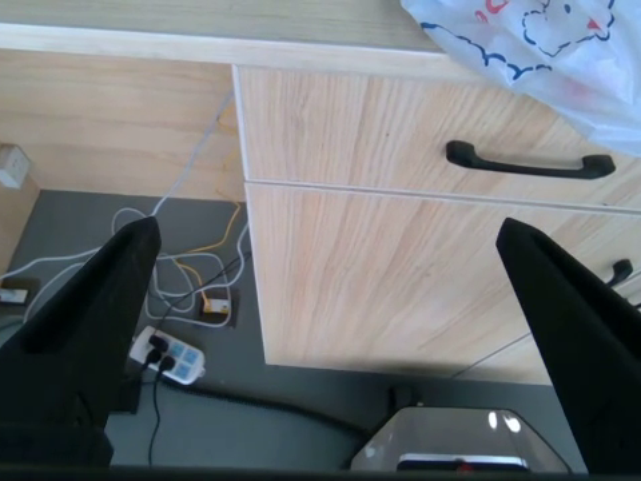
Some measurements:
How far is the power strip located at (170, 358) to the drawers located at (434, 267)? 27.8 in
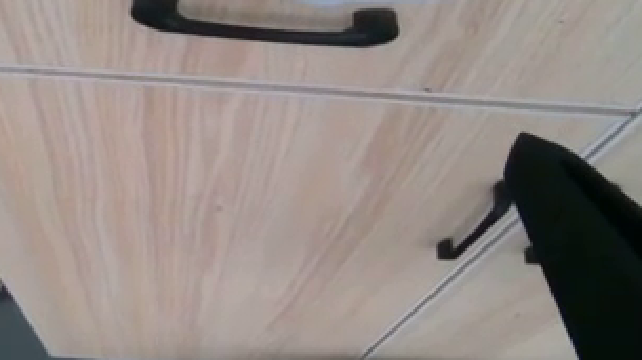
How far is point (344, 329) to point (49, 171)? 17.7 in
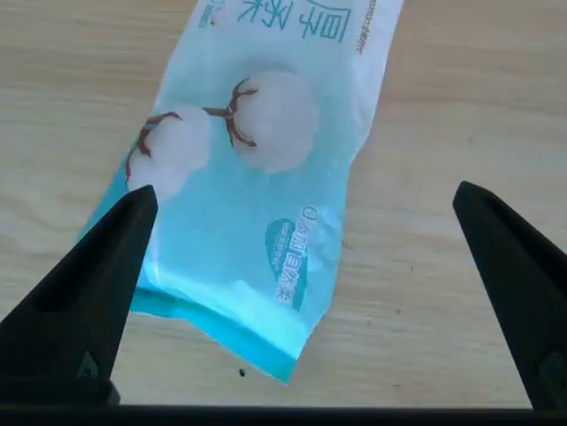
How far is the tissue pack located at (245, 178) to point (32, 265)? 5.5 in
